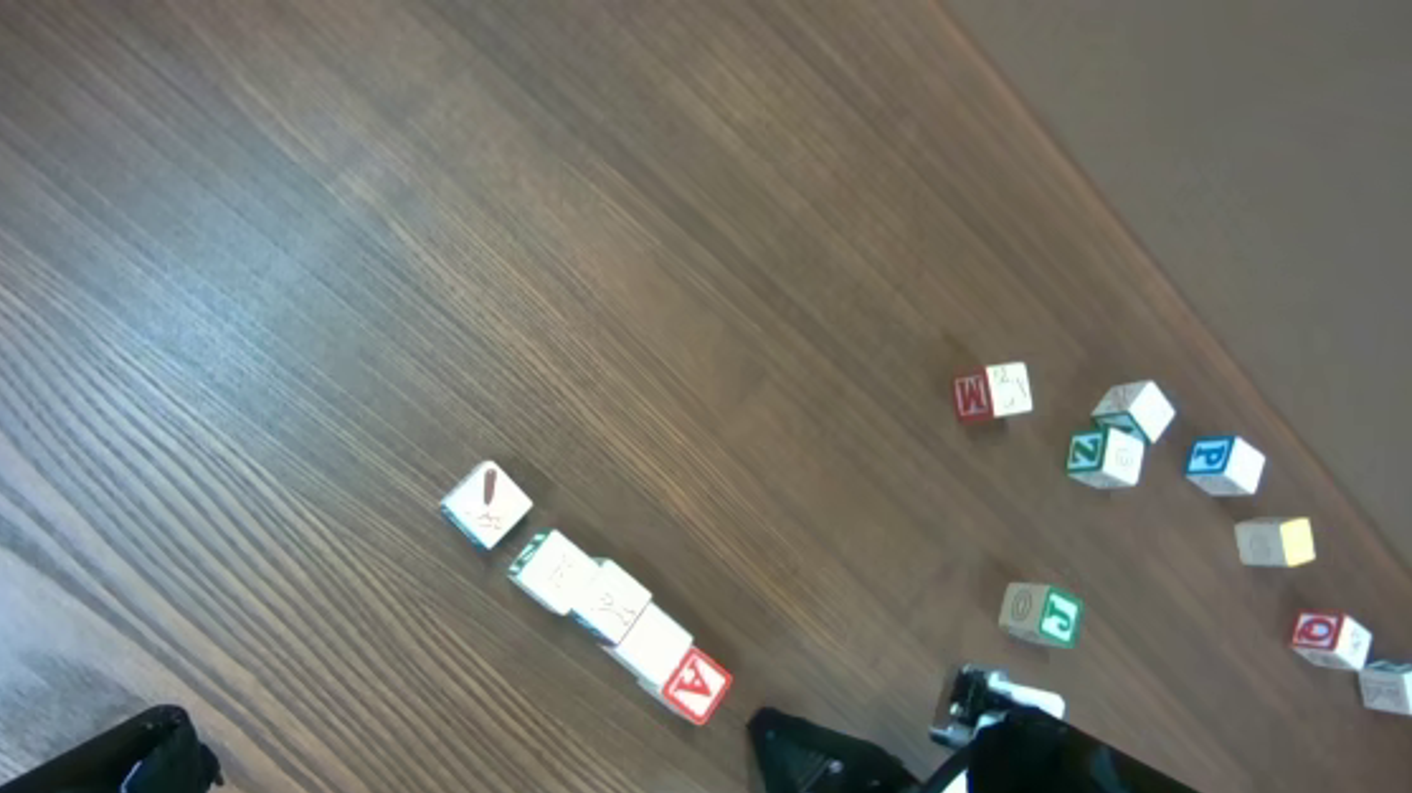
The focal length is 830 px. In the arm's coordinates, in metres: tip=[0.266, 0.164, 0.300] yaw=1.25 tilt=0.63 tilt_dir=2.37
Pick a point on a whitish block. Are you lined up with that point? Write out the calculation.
Whitish block: at (487, 505)
Spot straight below the gripper: (401, 590)
Offset right in the image ≈ 0.035 m
Offset up in the image ≈ 0.040 m
Image right, in the arm's axes = (cos(yaw), sin(yaw)) = (cos(1.25), sin(1.25)) = (0.315, 0.949)
Image up, in the arm's axes = (-sin(yaw), cos(yaw)) = (-0.949, 0.315)
Move = offset right * image right + offset up * image up = 0.035 * (0.315, 0.949) + 0.040 * (-0.949, 0.315) = (-0.027, 0.046) m
Target = tip + move = (0.266, 0.164) + (-0.027, 0.046) = (0.239, 0.210) m
Distance to move = sqrt((-0.027)^2 + 0.046^2) = 0.053 m
Lined up (within 0.02 m)? 0.053 >= 0.02, so no
